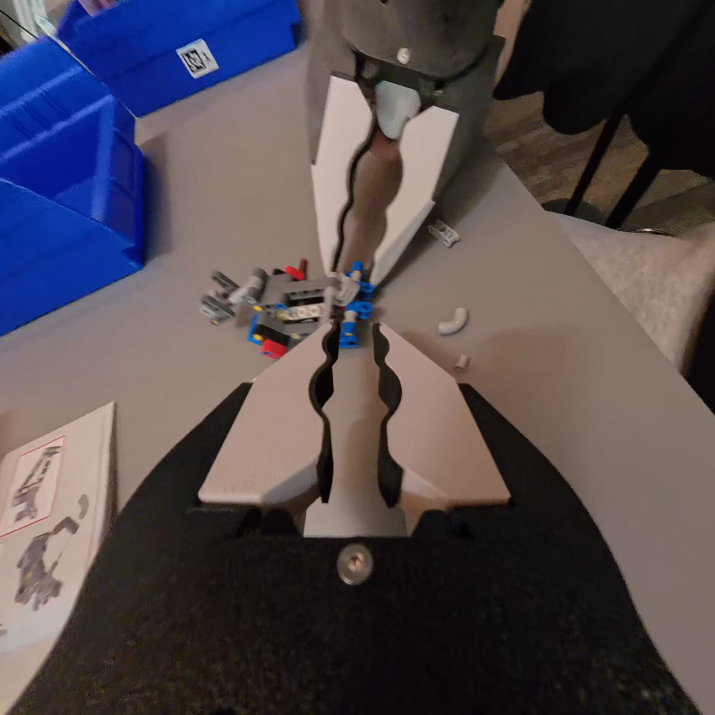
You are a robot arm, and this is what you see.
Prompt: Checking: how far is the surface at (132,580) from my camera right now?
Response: 2.0 in

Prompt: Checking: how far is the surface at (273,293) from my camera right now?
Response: 7.4 in

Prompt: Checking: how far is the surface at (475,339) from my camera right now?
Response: 7.1 in

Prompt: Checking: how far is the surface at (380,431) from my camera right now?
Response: 6.9 in

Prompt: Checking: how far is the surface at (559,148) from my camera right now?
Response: 43.4 in

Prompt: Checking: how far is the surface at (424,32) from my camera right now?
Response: 5.6 in

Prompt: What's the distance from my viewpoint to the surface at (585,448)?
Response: 5.8 in

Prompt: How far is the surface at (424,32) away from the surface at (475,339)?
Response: 6.0 in

